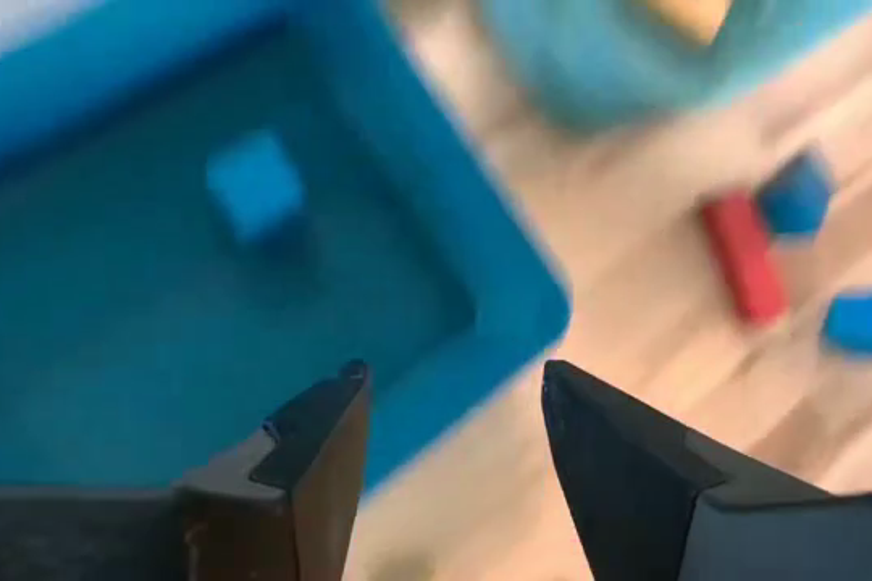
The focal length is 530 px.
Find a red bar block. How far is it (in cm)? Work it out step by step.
Location: (740, 241)
Endpoints: (723, 197), (770, 321)
Span in the image = sqrt((770 - 723)**2 + (321 - 197)**2) = 133 px
Actual span ~ 7.2 cm
Distance from the camera = focal length * actual span / span in the image = 530 * 7.2 / 133 = 28.7 cm
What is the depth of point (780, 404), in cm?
29.9
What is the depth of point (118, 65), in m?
0.199
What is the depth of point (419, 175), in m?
0.238
